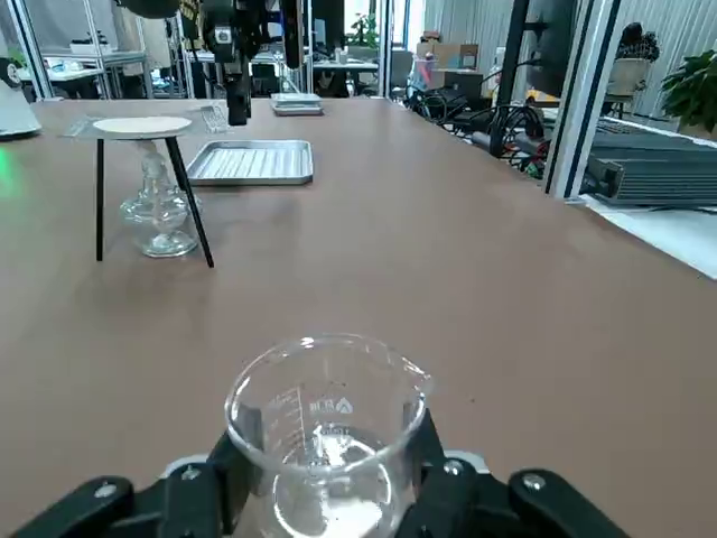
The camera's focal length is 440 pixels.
the point at (x=229, y=359) depth (from camera): 30.5 centimetres
camera depth of the point at (x=289, y=364): 17.0 centimetres
the point at (x=81, y=148) camera range: 84.1 centimetres
range the point at (x=301, y=504) to the point at (x=521, y=438): 15.8 centimetres
the point at (x=521, y=438) vs the point at (x=151, y=354) nearer: The point at (x=521, y=438)
point-to-point distance the point at (x=680, y=296)–the point at (x=151, y=354): 45.8 centimetres
the point at (x=680, y=296) observed depth: 40.1 centimetres
spatial distance the point at (x=229, y=359) to the point at (x=81, y=148): 76.3 centimetres
